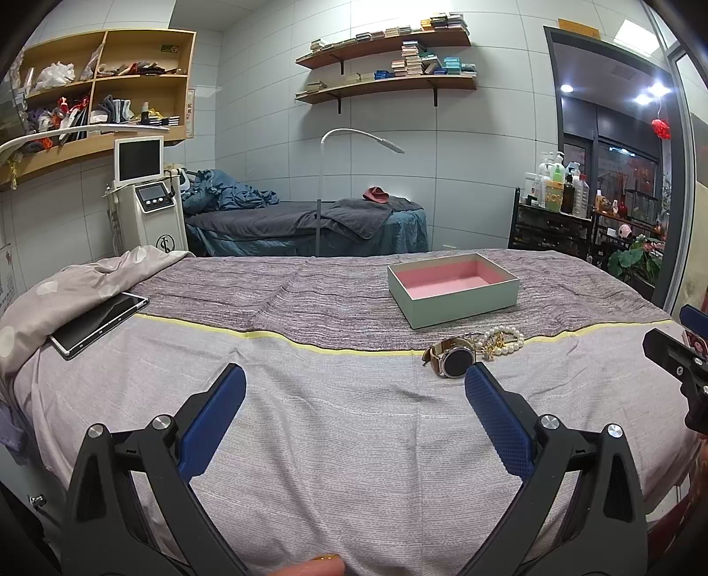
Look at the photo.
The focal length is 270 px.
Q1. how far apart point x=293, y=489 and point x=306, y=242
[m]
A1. 1.099 m

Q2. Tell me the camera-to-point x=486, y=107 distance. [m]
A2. 1.163 m

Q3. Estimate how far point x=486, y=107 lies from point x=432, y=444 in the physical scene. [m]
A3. 1.643 m

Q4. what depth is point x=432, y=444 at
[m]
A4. 0.203 m

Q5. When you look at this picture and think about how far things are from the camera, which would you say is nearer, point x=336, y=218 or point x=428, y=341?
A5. Point x=428, y=341

